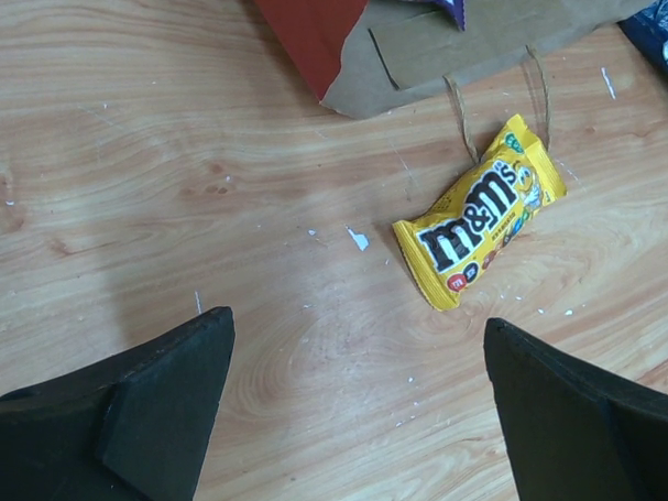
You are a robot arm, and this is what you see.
What's the depth to the paper bag at [370, 57] in metres? Number only. -> 0.253
How far is it, along the gripper's heading, from the fingertips to the yellow candy pack at [453, 242] in metres? Number only. -> 0.081
Tell me which way, left or right, the TCP should go for the yellow candy pack at [453, 242]. -> right
